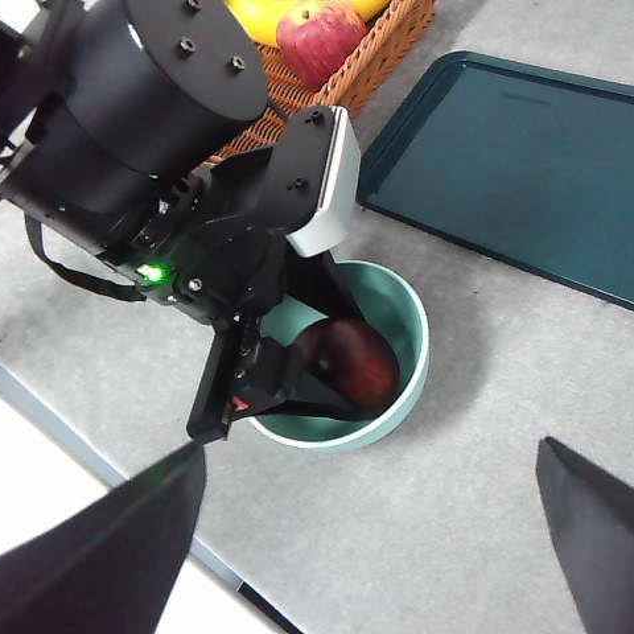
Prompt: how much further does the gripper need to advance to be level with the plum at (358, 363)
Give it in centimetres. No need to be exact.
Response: 19

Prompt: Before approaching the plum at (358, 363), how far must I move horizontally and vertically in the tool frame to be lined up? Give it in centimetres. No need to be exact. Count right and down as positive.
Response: (-1, 7)

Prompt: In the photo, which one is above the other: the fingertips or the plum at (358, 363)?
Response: the plum at (358, 363)

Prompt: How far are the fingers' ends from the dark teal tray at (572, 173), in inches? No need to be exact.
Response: 14

